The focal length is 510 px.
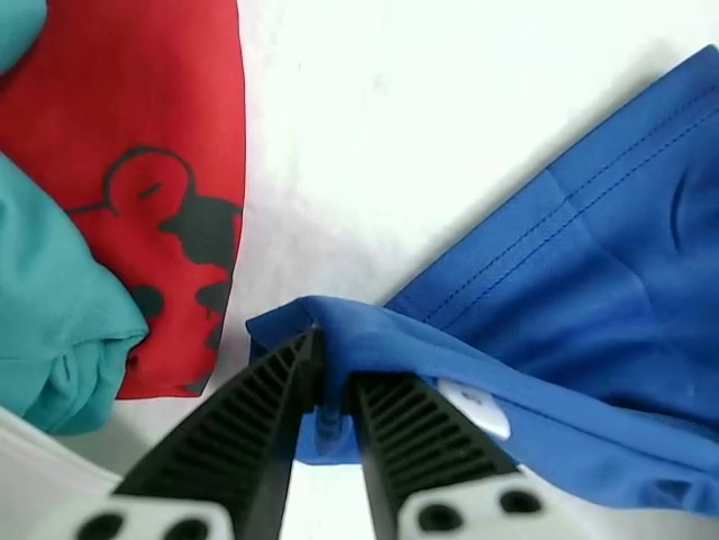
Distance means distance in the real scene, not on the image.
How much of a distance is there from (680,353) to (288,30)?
0.546 feet

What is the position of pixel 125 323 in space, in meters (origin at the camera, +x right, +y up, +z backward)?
(-0.059, -0.016, -0.137)

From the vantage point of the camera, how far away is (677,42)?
16.8 centimetres

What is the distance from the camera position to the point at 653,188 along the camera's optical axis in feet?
0.541

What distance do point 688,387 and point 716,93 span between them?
9.5 cm

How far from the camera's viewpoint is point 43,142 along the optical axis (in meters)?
0.149

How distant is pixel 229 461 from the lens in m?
0.086

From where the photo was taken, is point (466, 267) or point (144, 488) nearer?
point (144, 488)

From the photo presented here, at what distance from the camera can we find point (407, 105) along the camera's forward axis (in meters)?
0.169

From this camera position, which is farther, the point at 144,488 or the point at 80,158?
the point at 80,158

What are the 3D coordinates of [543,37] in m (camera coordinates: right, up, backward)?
(0.064, 0.074, -0.168)

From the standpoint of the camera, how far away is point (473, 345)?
0.167 meters

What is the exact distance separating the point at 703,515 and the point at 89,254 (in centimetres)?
21.4

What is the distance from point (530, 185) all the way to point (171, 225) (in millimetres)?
113

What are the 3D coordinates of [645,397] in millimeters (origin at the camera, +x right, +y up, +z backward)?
(97, -43, -167)

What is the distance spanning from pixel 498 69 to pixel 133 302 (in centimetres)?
13.4

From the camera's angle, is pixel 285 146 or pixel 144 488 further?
pixel 285 146

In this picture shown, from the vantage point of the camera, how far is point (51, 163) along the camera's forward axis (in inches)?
5.87

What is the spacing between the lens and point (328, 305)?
0.135m

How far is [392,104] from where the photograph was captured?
16.9cm

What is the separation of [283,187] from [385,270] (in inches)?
1.73
